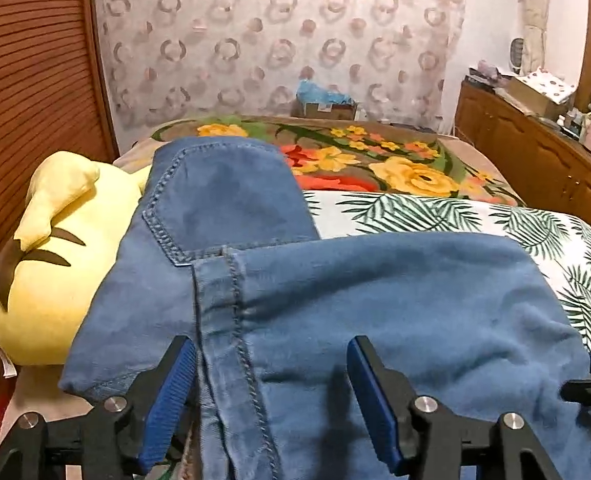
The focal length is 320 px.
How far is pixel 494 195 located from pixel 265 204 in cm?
94.5

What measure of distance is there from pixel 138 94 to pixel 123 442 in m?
1.90

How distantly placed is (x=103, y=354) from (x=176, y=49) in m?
1.76

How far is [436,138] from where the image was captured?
3.986ft

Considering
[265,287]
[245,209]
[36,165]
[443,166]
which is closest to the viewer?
[265,287]

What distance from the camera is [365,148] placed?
1.02 meters

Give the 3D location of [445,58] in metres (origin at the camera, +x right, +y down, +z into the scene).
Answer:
(0.921, -1.107, 1.525)

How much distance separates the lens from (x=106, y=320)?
0.13 metres

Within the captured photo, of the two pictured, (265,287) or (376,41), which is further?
(376,41)

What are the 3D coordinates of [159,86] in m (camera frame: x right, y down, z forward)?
(-0.739, -0.877, 1.504)

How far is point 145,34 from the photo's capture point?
1299mm

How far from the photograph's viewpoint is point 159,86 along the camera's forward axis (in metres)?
1.50

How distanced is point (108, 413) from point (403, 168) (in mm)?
966

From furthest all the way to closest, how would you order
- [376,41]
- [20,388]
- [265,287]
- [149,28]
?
[376,41], [149,28], [20,388], [265,287]

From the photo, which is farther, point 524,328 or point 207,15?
point 207,15

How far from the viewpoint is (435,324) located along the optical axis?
14.1 cm

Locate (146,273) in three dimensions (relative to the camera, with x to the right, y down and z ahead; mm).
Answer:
(-87, 19, 170)

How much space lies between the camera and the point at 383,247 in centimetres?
15.7

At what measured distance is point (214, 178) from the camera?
24.8 centimetres

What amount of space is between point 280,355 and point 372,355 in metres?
0.04

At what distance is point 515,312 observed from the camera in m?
0.15

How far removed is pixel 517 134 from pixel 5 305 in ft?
6.39

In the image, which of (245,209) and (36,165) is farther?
(36,165)
